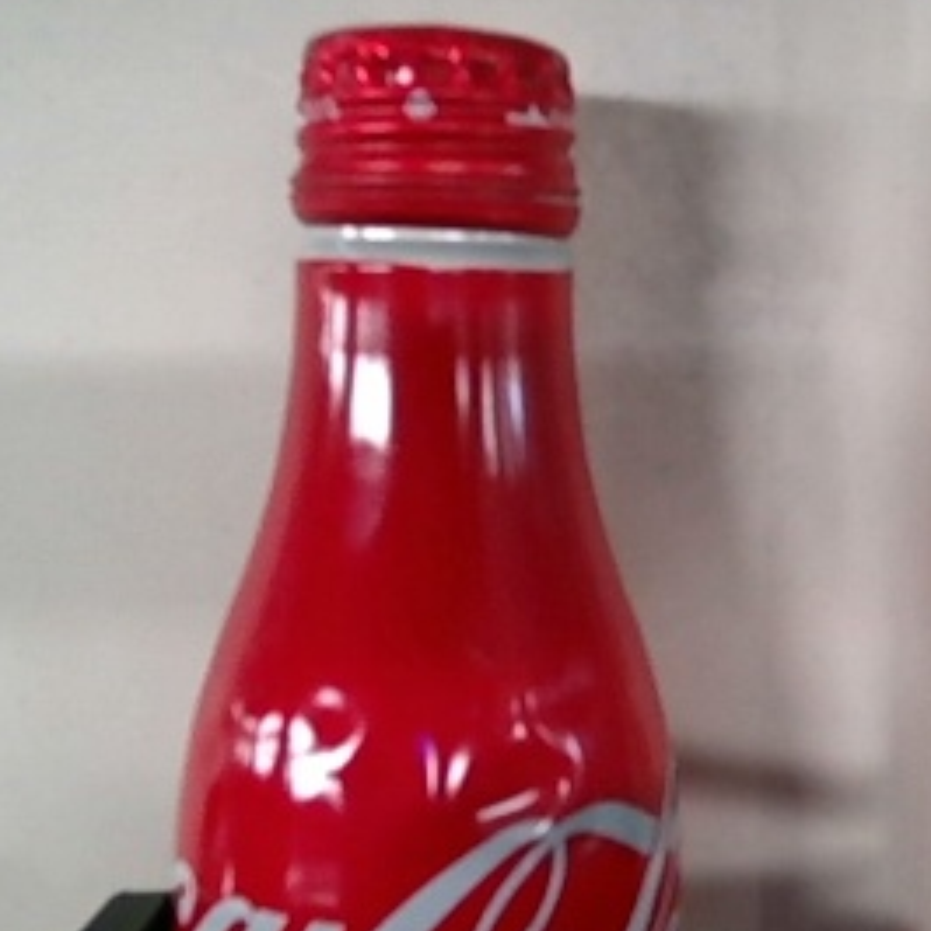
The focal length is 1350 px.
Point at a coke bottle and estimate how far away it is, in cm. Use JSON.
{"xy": [432, 799], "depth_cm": 12.1}
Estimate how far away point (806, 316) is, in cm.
17.1
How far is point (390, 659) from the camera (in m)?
0.12
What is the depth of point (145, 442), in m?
0.19
